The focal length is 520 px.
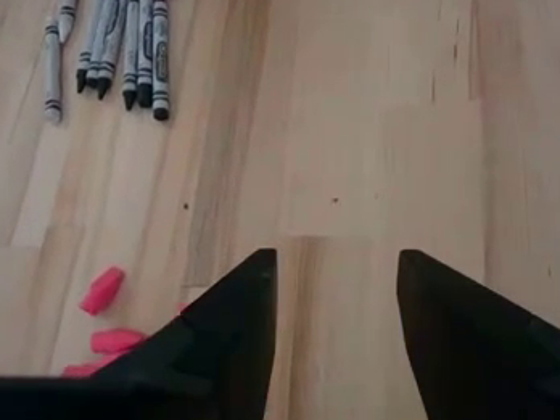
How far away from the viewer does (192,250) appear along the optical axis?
26.0cm

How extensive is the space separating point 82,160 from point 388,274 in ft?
0.615

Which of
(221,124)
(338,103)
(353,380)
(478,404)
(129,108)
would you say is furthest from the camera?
(129,108)

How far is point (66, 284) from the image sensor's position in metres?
0.279

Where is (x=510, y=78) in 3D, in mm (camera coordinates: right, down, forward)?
(106, -60, 231)

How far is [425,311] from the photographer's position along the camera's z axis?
0.090 m

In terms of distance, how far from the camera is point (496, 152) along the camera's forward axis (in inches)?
8.78

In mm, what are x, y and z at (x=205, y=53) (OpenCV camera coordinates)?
(-43, -90, 298)

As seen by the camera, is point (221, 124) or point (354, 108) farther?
point (221, 124)

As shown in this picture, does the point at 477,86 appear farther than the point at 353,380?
Yes

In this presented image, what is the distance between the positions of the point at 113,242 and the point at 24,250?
0.191 ft

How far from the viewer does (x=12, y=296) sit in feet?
0.946

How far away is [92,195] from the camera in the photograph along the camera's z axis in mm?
292

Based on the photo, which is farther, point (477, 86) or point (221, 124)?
point (221, 124)

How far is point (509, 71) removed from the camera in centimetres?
23.3

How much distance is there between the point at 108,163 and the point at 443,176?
18.2 centimetres

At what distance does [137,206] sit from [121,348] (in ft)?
0.241

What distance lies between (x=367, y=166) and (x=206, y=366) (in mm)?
191

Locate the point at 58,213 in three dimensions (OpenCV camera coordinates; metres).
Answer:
(-0.124, 0.002, 0.297)

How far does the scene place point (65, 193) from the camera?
29.9 centimetres

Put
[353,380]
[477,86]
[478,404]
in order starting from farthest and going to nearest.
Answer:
[477,86], [353,380], [478,404]

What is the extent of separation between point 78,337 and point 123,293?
0.101ft

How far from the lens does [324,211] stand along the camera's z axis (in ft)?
0.794
